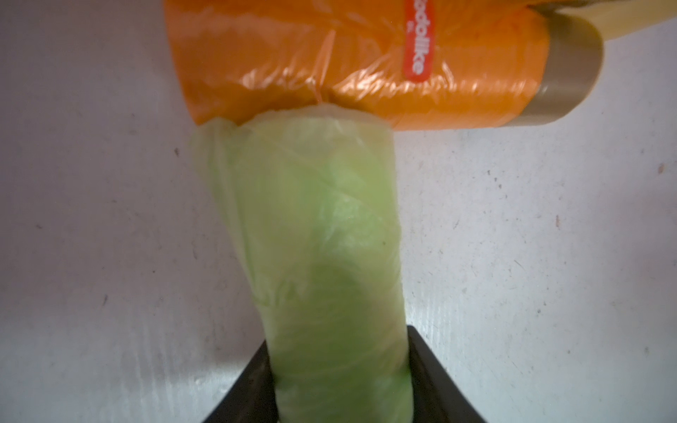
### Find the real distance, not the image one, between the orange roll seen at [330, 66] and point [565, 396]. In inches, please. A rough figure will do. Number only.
10

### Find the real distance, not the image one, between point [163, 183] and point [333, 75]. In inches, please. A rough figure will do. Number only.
3

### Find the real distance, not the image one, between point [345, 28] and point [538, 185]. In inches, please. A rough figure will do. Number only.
6

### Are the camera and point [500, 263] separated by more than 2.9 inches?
Yes

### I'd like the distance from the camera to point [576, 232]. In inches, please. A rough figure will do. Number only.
6

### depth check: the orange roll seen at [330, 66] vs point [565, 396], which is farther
point [565, 396]

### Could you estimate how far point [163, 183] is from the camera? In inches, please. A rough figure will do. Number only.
3

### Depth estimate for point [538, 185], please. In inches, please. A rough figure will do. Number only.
6

